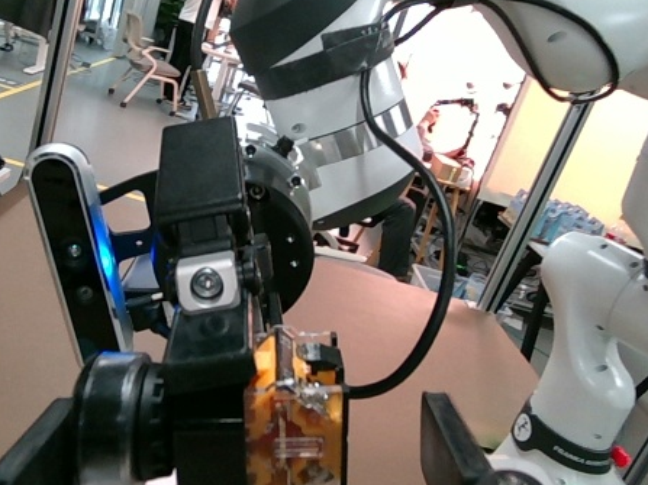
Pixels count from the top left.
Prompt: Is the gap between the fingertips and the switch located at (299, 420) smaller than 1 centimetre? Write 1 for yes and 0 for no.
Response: 0

